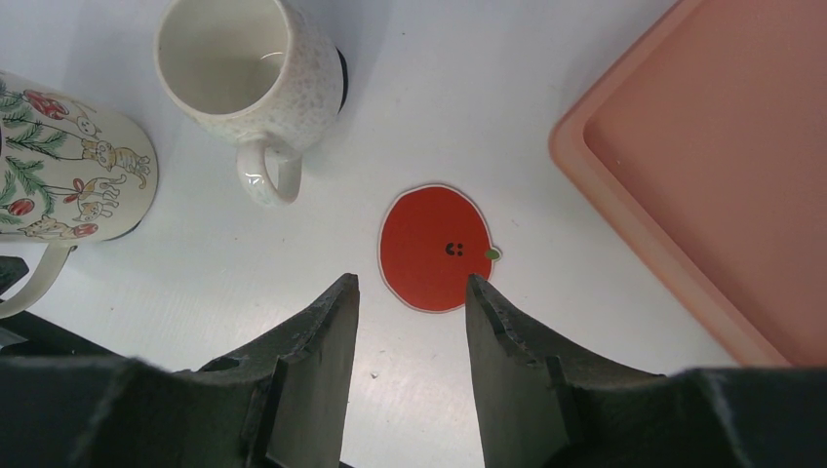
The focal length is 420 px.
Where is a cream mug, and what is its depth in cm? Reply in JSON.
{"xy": [251, 68], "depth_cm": 29.1}
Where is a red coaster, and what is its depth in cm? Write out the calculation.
Position in the image: (435, 238)
Edge pixels: (392, 290), (474, 205)
Apparent size = √((474 - 392)² + (290 - 205)²) = 118 px
True size ≈ 8.3 cm
Distance from the camera = focal length · true size / apparent size = 420 · 8.3 / 118 = 29.5 cm
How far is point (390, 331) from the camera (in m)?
0.299
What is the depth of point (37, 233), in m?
0.252
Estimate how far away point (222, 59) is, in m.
0.264
